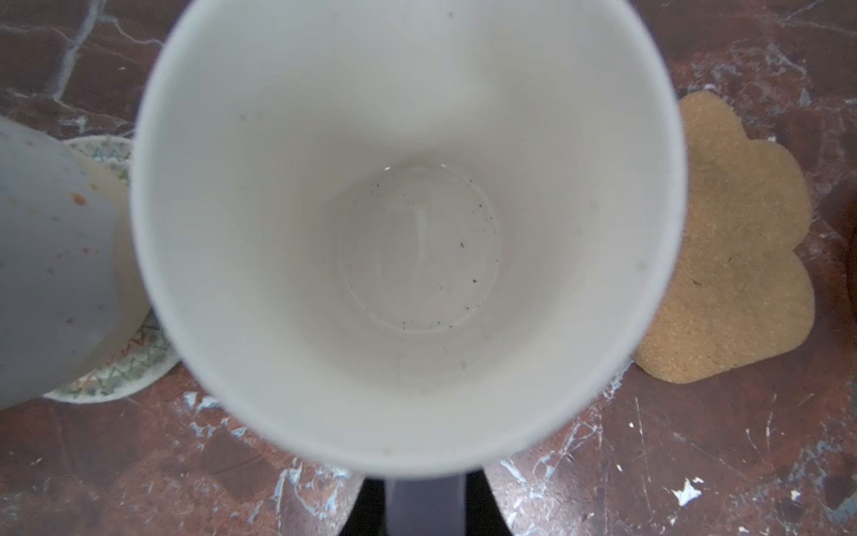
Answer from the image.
Operator: In this image, is the cream woven coaster at (110, 371) less than 220 millimetres from the tips of the fingers?
Robot: yes
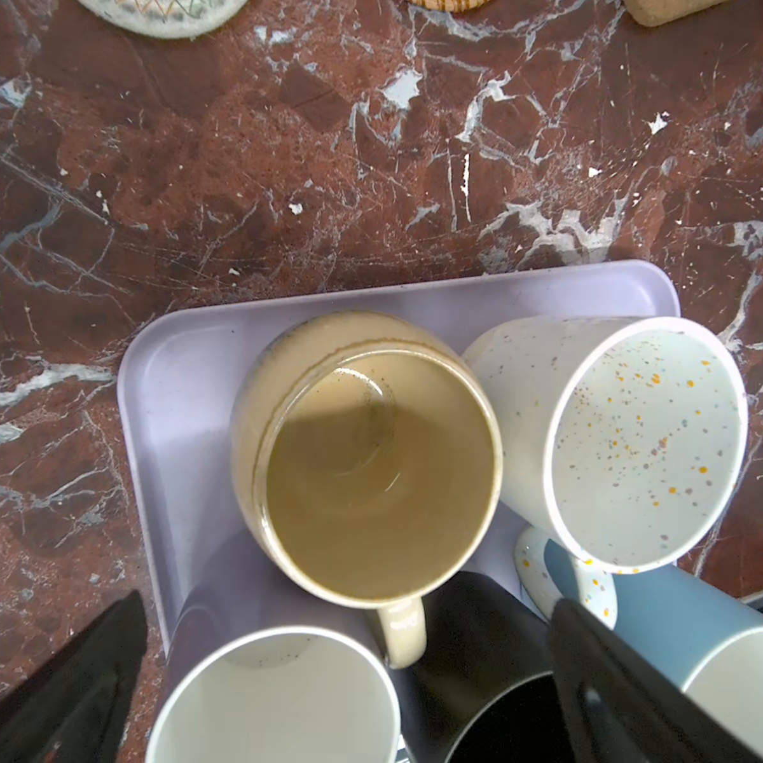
Operator: In this image, is the squat beige-yellow mug at (371, 462) less than 70 millimetres from the tips of the fingers?
Robot: no
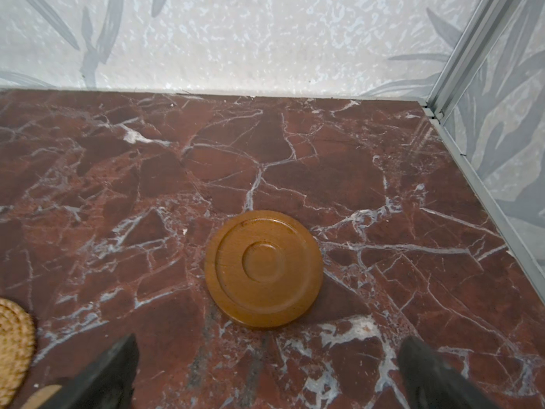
Operator: In this image, is the brown coaster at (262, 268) less than 200 millimetres from the tips of the fingers?
Robot: yes
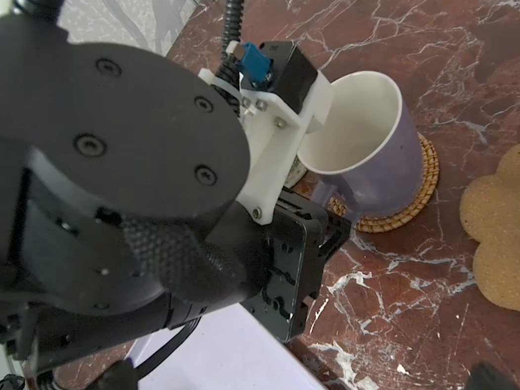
Operator: In this image, is the golden rattan coaster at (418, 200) less than 300 millimetres from the tips of the fingers?
Robot: yes
